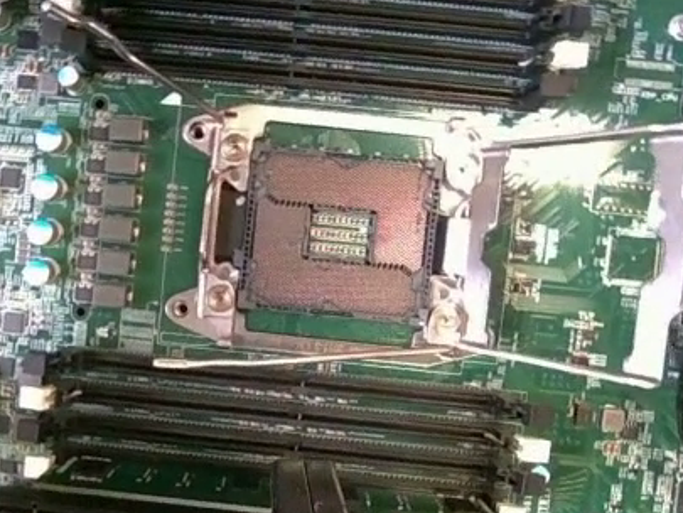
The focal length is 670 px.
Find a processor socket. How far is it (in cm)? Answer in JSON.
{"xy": [331, 237], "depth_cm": 20.7}
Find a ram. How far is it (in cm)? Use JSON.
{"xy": [223, 476], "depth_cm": 20.9}
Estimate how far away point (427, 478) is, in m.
0.21
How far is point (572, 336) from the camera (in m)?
0.21
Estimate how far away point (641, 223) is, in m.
0.20
